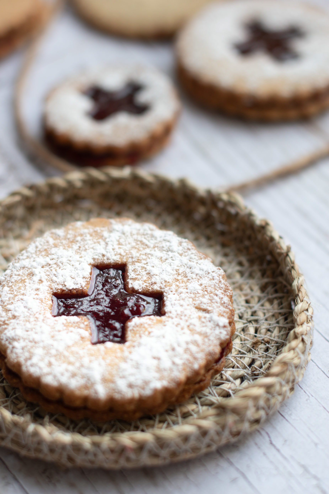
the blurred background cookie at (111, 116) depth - 25.3 cm.
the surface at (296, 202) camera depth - 23.9 cm.
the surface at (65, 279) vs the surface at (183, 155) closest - The surface at (65, 279).
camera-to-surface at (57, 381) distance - 17.3 cm.
